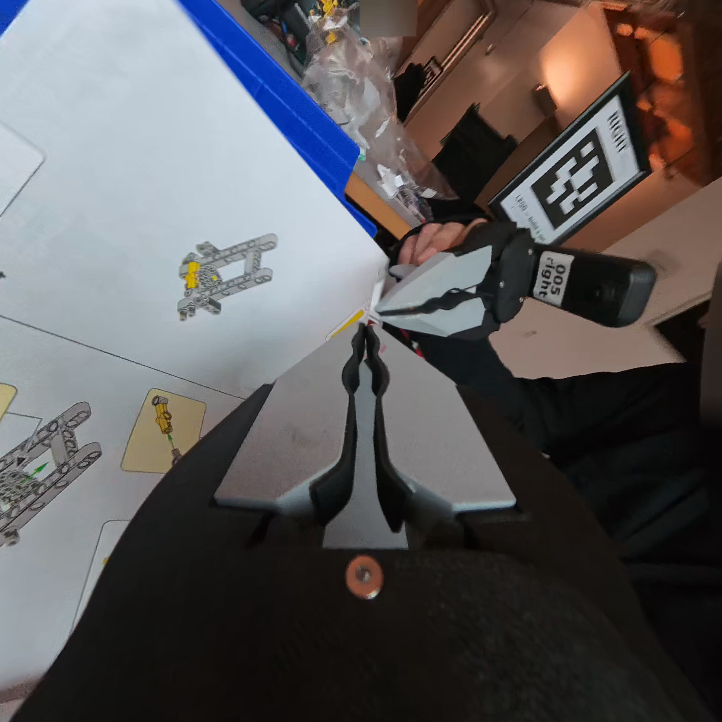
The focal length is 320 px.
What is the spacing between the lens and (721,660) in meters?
0.274

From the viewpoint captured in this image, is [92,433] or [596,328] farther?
[596,328]

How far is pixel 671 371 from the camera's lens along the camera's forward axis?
1.348 ft

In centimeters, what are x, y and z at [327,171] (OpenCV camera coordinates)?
(-4.6, -26.7, 44.4)

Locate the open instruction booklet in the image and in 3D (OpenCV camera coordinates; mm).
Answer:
(153,163), at (-79, -75, 121)

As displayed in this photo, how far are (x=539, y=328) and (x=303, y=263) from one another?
320.6cm

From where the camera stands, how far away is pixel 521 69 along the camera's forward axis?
14.604 ft

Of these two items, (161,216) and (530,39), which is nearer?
(161,216)

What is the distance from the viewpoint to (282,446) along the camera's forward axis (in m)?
0.077

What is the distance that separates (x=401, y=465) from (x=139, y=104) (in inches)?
5.86

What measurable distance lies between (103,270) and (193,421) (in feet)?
0.300

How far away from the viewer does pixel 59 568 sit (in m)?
0.125

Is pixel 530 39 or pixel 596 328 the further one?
pixel 530 39

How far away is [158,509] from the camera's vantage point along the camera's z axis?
6.4cm

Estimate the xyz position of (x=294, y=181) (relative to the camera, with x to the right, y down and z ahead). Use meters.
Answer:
(-0.031, -0.083, 0.146)

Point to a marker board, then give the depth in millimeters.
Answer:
(573, 175), 682 millimeters

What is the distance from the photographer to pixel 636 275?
193 mm

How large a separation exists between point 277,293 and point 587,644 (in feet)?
0.559

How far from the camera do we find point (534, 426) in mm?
463

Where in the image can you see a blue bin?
(284, 89)
